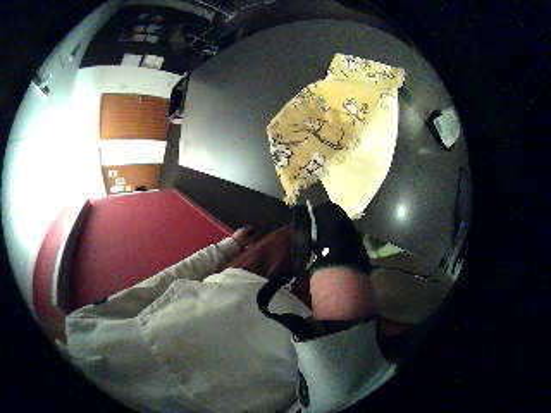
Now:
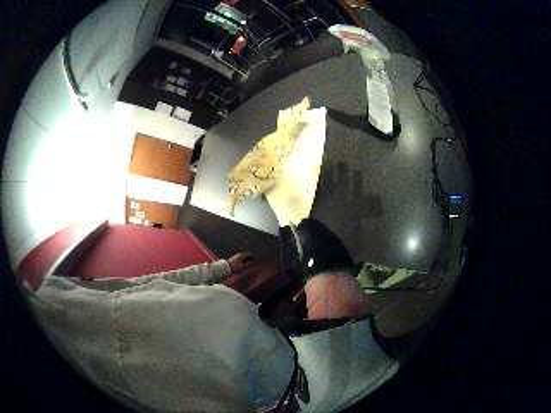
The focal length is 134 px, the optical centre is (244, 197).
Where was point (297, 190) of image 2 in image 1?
[365, 165]
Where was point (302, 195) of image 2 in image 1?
[370, 173]
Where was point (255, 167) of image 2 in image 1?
[314, 123]
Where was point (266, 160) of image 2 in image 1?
[328, 115]
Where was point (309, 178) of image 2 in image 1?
[381, 153]
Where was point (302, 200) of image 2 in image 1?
[369, 179]
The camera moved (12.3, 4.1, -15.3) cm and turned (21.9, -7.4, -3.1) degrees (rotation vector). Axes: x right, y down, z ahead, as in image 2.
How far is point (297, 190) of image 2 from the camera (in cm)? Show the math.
In image 1: (365, 165)
Lens distortion: too large to triangulate
Depth by eye ≈ 32.3 cm
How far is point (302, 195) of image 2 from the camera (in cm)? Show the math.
In image 1: (370, 173)
Lens distortion: too large to triangulate
Depth by eye ≈ 31.2 cm
